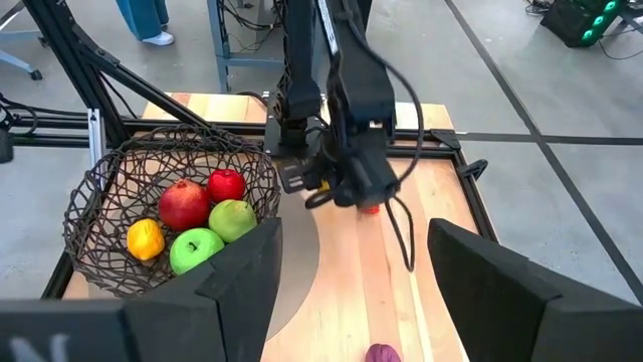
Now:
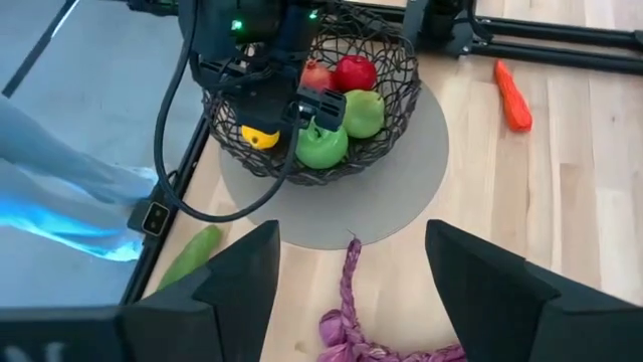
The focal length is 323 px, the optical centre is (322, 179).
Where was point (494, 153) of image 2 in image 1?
[356, 234]
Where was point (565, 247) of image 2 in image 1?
[424, 303]
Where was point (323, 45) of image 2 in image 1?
[194, 162]
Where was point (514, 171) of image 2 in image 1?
[374, 246]
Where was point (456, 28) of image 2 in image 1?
[308, 137]
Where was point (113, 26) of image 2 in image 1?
out of view
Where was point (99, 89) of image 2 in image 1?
out of view
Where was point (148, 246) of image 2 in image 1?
out of view
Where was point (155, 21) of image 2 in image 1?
hidden
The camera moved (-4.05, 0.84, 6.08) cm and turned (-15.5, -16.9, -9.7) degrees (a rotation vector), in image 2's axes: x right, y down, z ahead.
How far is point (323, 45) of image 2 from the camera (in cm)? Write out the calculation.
Same point in image 1: (194, 162)
Lens distortion: small
With the camera's turn undone = (194, 162) rotated by (15.5, 16.9, 9.7) degrees = (303, 61)
Parallax in x = 303 - 323 = -20 px
Pixels from centre = 303 - 322 = -19 px
Depth = (focal length × move right - pixels from centre × move ahead) / parallax = (323 × (-4.05) - (-19) × 6.08) / (-20) = (-1308.15 - (-115.52)) / (-20) = -1192.63 / (-20) = 59.6 cm
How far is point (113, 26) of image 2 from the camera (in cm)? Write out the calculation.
Same point in image 1: out of view, so can't triangulate
Depth ≈ 193.4 cm
